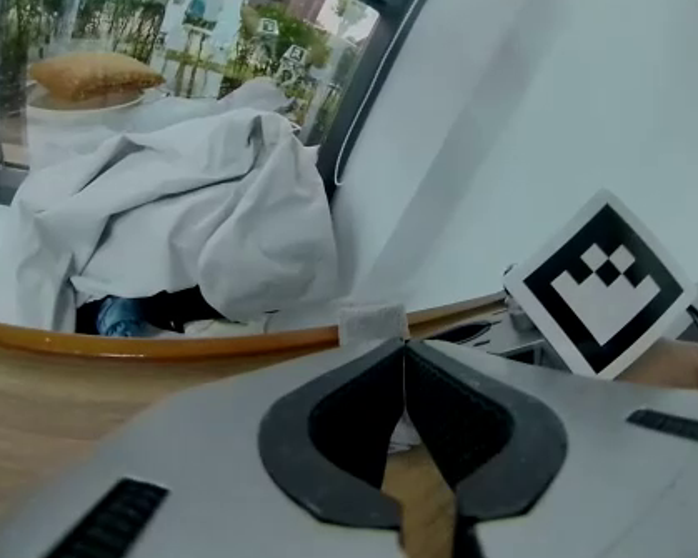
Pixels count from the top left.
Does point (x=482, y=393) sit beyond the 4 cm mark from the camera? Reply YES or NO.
YES
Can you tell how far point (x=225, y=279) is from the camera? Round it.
31 cm
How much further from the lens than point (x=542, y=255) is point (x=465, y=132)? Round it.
20 cm
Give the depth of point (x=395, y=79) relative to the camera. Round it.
36 cm
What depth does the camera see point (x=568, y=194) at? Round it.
27 cm
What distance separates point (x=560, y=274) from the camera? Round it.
8 cm
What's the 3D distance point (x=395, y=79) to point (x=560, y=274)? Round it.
46 cm
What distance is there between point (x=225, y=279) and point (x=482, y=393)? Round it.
32 cm
